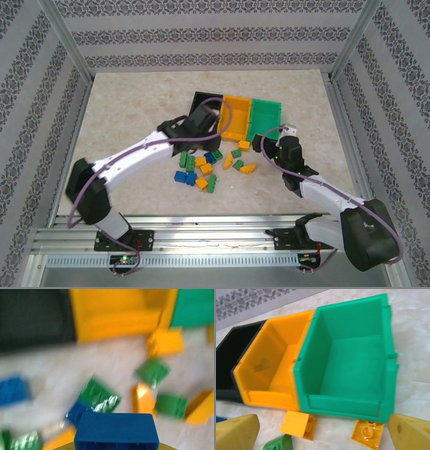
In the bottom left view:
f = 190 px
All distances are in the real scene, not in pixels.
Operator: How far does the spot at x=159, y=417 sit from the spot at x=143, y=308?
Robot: 16.0 cm
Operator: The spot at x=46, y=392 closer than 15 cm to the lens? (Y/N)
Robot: N
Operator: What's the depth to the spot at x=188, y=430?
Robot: 26.2 cm
